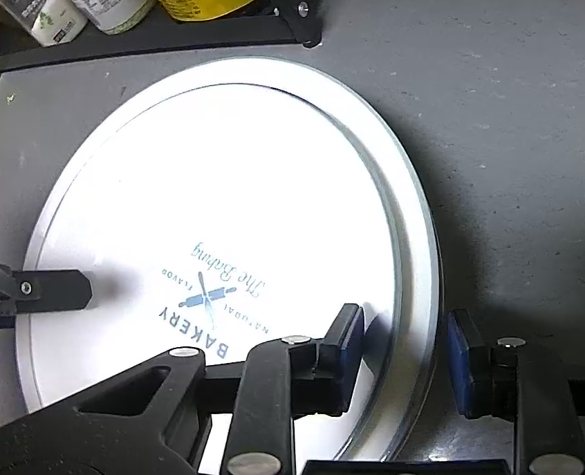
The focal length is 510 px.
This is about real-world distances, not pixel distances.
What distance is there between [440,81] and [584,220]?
0.305 feet

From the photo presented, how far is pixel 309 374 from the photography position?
0.10m

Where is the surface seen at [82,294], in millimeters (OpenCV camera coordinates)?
(-85, 24, 195)

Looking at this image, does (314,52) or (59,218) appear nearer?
(59,218)

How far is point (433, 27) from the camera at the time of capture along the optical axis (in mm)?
233

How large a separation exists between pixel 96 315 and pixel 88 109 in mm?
181

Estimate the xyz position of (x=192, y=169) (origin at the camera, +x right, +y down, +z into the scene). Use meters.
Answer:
(-0.040, -0.026, 0.201)

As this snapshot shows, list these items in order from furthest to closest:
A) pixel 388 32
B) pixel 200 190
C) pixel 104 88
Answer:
pixel 104 88
pixel 388 32
pixel 200 190

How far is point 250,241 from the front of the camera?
7.52 inches

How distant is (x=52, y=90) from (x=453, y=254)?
1.066ft

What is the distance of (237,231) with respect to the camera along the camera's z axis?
0.637 feet

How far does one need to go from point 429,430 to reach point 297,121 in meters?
0.12

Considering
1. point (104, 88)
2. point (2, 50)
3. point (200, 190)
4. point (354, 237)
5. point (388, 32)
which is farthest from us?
point (2, 50)

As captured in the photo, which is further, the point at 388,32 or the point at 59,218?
the point at 388,32

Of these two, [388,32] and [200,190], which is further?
[388,32]

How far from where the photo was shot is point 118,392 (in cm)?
8.5

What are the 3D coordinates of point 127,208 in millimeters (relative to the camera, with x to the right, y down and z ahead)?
(-70, -11, 210)

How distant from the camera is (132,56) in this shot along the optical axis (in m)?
0.33

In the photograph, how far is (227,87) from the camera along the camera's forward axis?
7.37 inches

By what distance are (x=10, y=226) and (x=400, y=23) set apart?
29.3 centimetres

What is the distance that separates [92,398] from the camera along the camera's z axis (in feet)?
0.26

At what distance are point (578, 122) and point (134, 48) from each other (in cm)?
27.2

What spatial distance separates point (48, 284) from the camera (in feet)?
0.61
